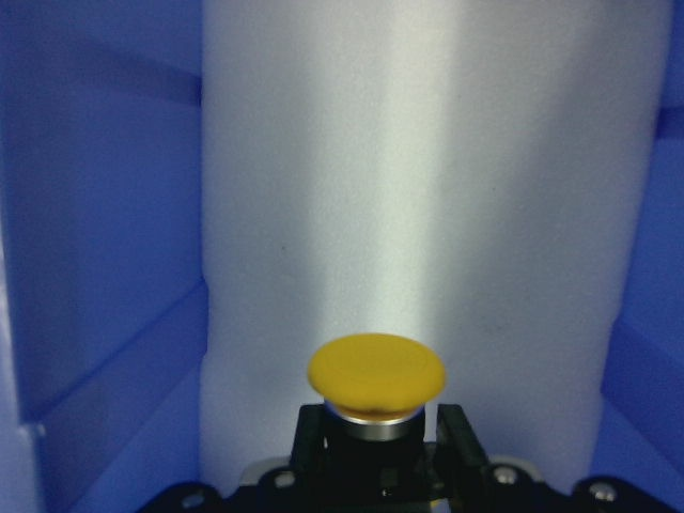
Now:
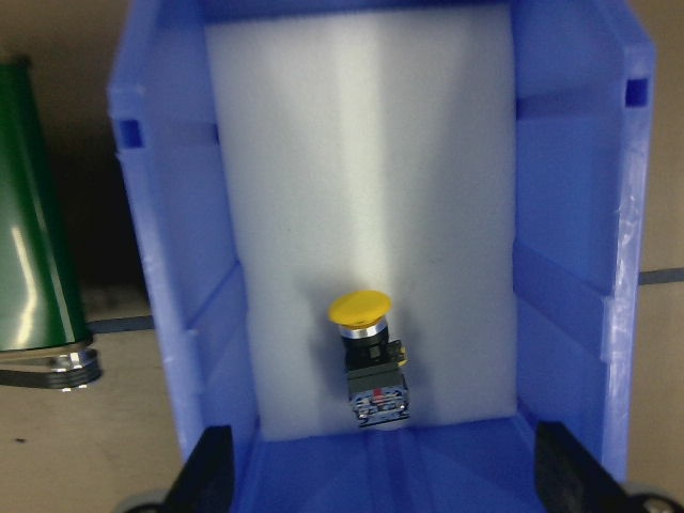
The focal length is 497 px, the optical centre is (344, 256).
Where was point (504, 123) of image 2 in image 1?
[635, 141]
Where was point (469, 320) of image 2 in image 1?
[526, 422]
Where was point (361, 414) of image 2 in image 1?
out of view
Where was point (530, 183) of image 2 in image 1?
[666, 239]
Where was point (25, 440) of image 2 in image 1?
out of view
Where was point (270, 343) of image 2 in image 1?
[233, 405]
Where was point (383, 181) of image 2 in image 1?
[434, 199]
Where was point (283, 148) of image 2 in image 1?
[294, 127]
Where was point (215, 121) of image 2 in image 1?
[199, 71]
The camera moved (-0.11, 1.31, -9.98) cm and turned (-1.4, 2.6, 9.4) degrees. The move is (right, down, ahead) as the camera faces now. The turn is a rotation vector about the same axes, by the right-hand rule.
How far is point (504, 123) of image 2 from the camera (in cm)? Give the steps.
Same point in image 1: (635, 141)
Lens distortion: small
Without the rotation = (635, 141) rotated by (1.4, -2.6, -9.4) degrees = (584, 88)
Disparity in x = 584 - 504 = 80 px
Pixels from centre = 584 - 344 = 240 px
Depth = (focal length * move right - pixels from centre * move ahead) / disparity = (497 * (-0.11) - 240 * (-9.98)) / 80 = (-54.67 - (-2395.2)) / 80 = 2340.53 / 80 = 29.3 cm
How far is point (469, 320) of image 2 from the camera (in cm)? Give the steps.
Same point in image 1: (526, 422)
Lens distortion: small
Without the rotation = (526, 422) rotated by (1.4, -2.6, -9.4) degrees = (523, 377)
Disparity in y = 377 - 320 = 57 px
Pixels from centre = 377 - 256 = 121 px
Depth = (focal length * move down - pixels from centre * move ahead) / disparity = (497 * 1.31 - 121 * (-9.98)) / 57 = (651.07 - (-1207.58)) / 57 = 1858.65 / 57 = 32.6 cm
